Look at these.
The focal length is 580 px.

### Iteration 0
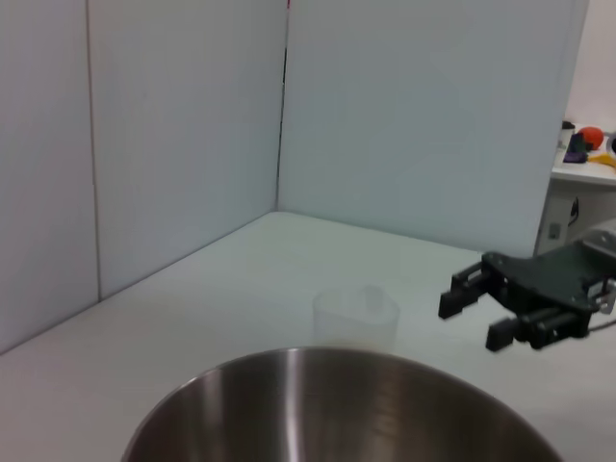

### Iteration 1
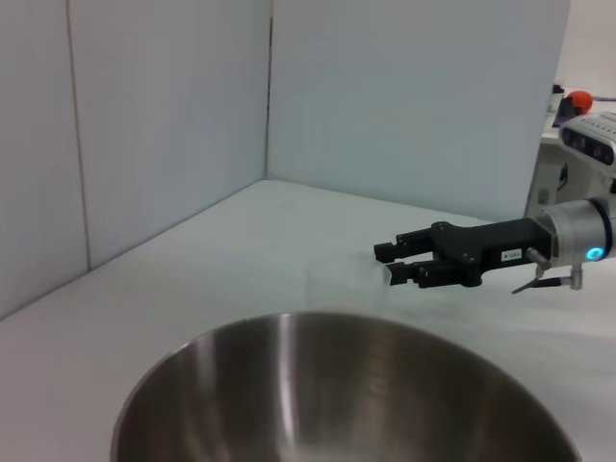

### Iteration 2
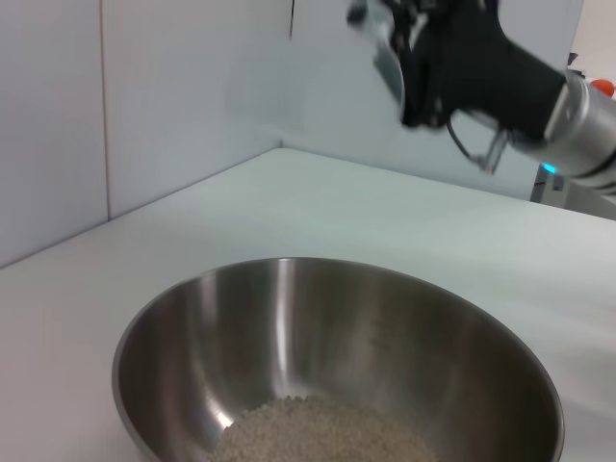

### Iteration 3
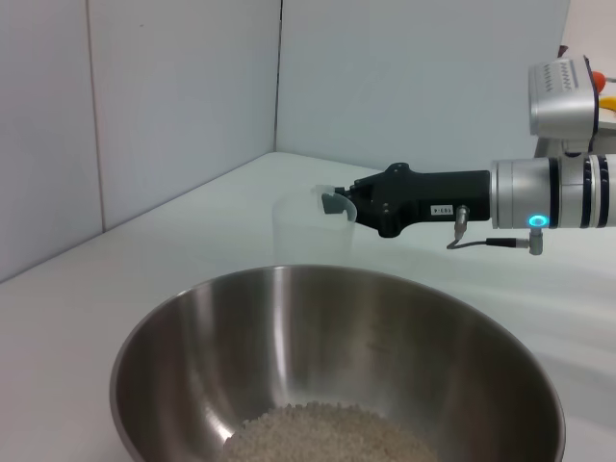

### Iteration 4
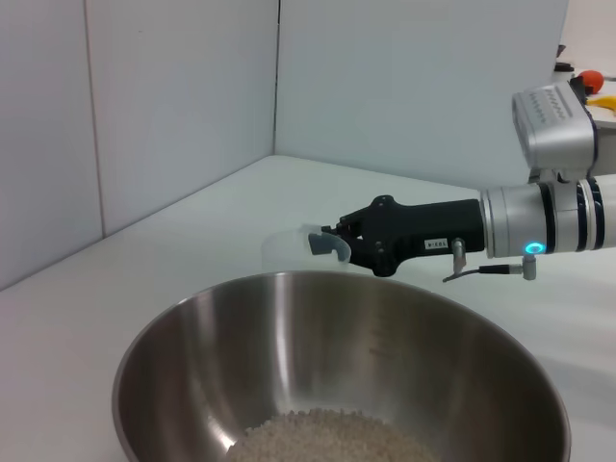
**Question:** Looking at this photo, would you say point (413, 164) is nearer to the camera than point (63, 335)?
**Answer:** no

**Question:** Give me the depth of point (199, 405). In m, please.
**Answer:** 0.355 metres

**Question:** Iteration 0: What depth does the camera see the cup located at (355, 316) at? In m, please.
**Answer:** 0.625 metres

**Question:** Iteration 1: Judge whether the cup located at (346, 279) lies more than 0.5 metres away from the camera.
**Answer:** yes

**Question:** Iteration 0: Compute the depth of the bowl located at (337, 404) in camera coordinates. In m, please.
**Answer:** 0.384 metres

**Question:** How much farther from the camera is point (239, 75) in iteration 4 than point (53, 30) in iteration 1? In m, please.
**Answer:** 0.326 metres

